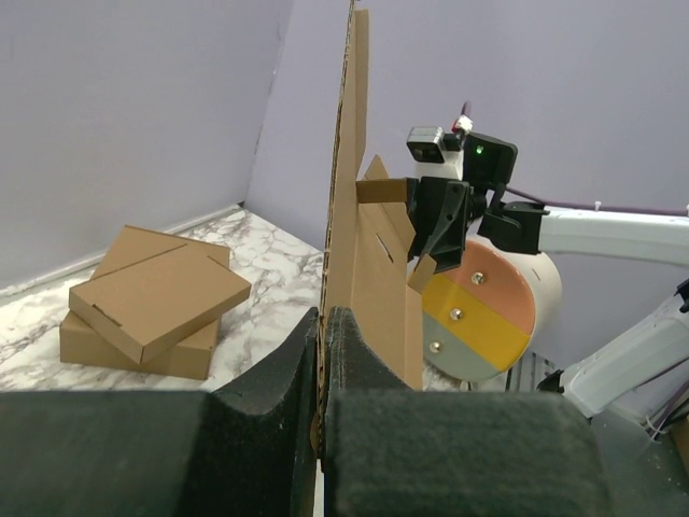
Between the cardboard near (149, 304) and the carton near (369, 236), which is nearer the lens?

the carton

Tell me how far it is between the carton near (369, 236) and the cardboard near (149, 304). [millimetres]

Around 339 millimetres, point to point.

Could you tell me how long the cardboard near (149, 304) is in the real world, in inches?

Somewhere around 7.7 inches.

